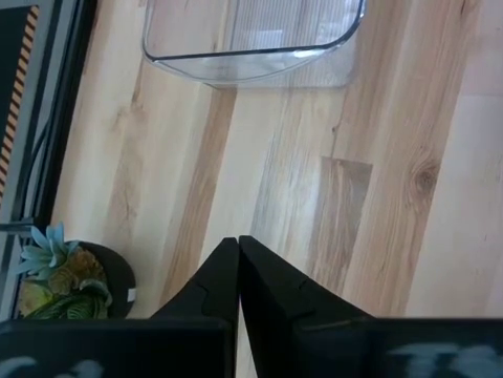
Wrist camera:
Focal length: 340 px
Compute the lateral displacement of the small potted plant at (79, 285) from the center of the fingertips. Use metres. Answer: Best guess: 0.12m left.
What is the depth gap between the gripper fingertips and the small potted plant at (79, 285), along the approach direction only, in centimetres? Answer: That'd be 14cm.
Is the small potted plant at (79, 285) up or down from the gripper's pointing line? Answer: The gripper should go down.
